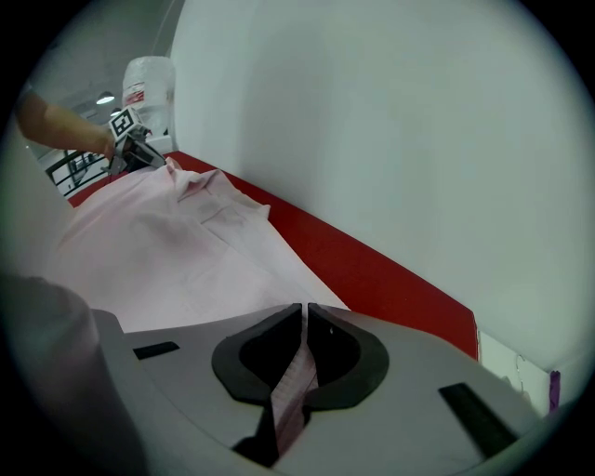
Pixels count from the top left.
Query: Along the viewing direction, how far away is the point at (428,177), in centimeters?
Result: Its depth is about 11.5 centimeters.
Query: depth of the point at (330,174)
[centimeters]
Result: I'd estimate 18.4 centimeters.
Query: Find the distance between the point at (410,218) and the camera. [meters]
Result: I'd estimate 0.146 meters.
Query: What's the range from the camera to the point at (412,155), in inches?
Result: It's roughly 4.6 inches from the lens.
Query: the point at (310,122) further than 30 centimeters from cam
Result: no
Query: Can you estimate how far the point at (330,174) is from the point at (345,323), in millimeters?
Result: Roughly 177 millimeters in a straight line.
